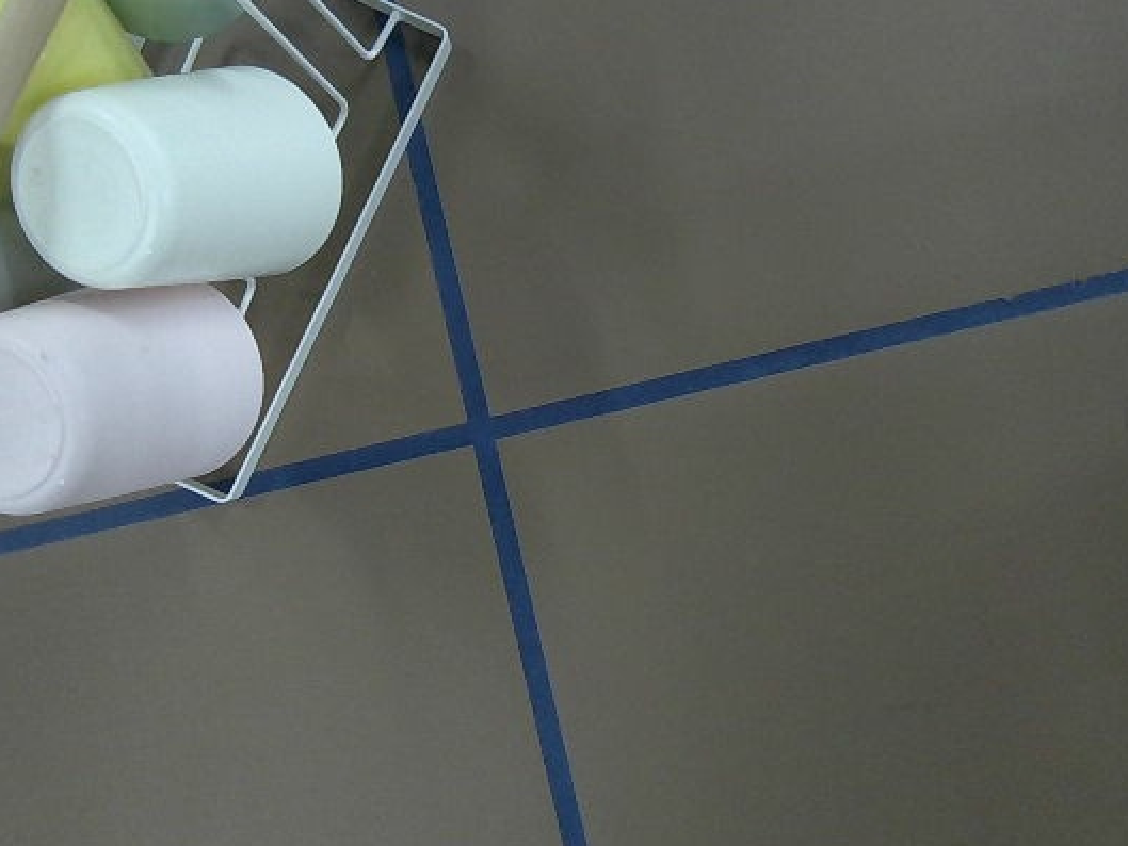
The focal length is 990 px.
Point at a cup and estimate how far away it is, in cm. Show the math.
Location: (79, 397)
Edges: (65, 294), (118, 494)
Span in the image = sqrt((118 - 65)^2 + (494 - 294)^2) = 207 px
Real span: about 6.2 cm
Depth = focal length * real span / span in the image = 990 * 6.2 / 207 = 29.7 cm
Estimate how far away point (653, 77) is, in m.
0.441
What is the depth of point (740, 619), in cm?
42.3
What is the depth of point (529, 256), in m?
0.438
